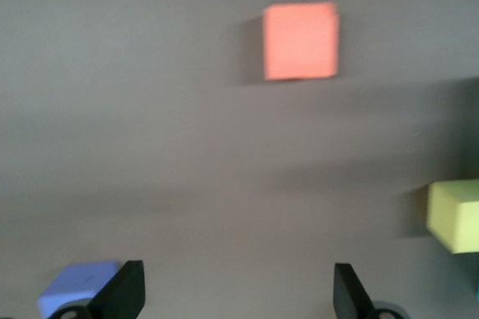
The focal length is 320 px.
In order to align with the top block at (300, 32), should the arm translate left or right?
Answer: Right
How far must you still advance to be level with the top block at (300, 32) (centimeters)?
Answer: 13.8 cm
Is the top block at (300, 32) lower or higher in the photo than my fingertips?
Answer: Higher
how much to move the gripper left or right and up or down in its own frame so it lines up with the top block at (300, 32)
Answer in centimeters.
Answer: 4.5 cm right, 15.1 cm up
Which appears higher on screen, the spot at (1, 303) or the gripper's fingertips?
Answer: The gripper's fingertips
